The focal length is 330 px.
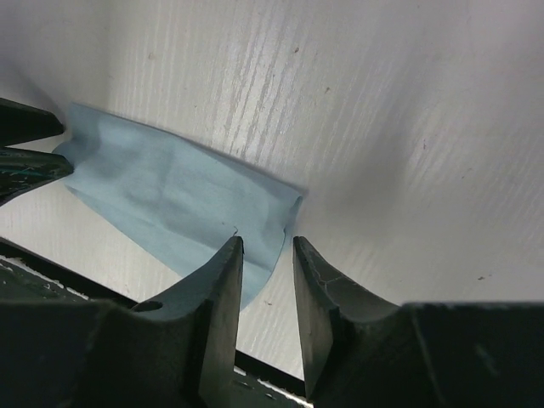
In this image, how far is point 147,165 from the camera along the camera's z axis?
0.582 ft

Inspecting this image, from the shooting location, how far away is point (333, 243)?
163mm

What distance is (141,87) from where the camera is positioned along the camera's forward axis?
0.163 m

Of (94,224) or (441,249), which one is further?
(94,224)

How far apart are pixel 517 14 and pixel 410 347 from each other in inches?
5.21

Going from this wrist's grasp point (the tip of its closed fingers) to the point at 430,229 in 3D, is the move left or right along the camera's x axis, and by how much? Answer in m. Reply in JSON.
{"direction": "right", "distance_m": 0.072}

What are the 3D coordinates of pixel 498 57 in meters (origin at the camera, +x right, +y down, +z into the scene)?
(0.082, -0.053, 0.119)

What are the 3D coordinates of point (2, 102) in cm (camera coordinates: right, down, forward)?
(-12.9, -4.9, 15.8)

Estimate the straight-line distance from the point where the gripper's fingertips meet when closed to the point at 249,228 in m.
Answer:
0.026

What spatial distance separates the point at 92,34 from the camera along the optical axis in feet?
0.527

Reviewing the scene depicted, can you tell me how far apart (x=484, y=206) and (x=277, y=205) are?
0.295 feet

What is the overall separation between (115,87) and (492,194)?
182mm

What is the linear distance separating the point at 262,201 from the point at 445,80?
0.308ft

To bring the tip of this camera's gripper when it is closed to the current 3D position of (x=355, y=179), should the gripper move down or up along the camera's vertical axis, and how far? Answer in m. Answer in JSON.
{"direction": "up", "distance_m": 0.028}

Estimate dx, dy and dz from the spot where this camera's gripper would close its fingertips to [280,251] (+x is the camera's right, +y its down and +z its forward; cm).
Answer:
(0.6, 0.7, 2.3)

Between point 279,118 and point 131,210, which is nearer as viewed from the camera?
point 279,118

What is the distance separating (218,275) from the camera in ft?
0.316

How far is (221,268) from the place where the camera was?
10.3 centimetres

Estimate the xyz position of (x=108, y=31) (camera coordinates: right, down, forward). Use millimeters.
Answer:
(-79, -83, 158)

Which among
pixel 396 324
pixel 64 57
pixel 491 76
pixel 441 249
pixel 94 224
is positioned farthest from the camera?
pixel 94 224

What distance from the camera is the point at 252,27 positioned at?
139 mm

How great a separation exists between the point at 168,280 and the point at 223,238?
2.04 inches

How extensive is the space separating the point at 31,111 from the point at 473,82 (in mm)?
202

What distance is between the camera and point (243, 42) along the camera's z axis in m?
0.142

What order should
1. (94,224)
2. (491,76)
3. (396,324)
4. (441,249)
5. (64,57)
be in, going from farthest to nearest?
(94,224)
(64,57)
(441,249)
(491,76)
(396,324)

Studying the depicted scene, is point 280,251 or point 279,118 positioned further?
point 280,251

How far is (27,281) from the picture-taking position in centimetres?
24.0
